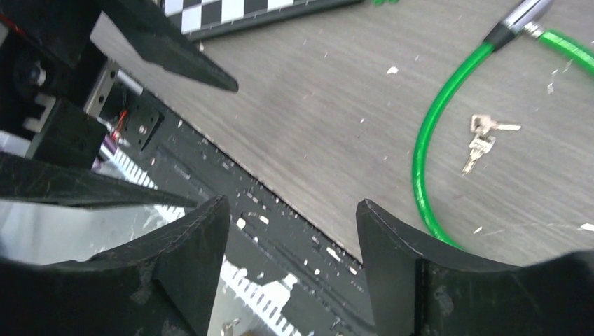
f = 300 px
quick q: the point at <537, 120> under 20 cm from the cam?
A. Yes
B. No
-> B. No
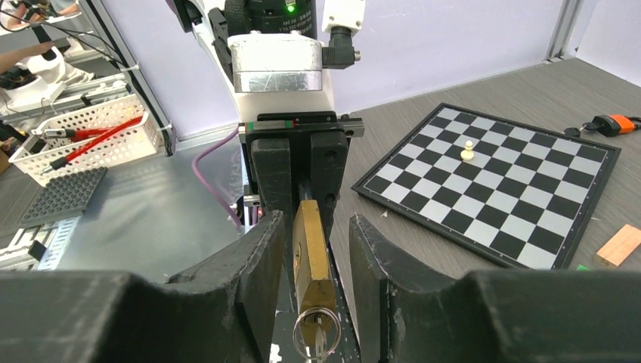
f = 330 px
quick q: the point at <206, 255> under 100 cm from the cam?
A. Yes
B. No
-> A. Yes
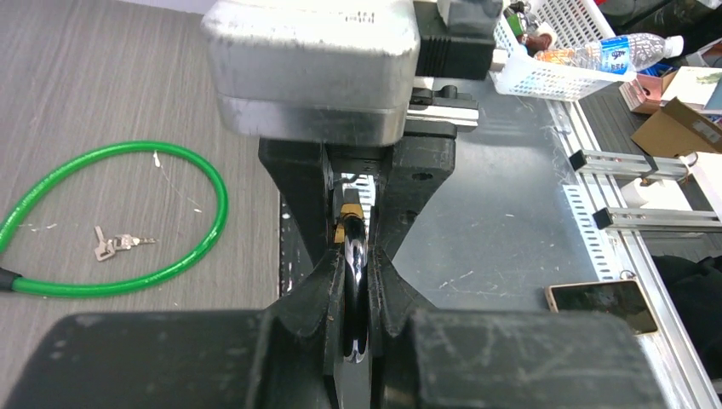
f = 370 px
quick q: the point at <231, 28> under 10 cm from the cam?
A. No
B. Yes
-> B. Yes
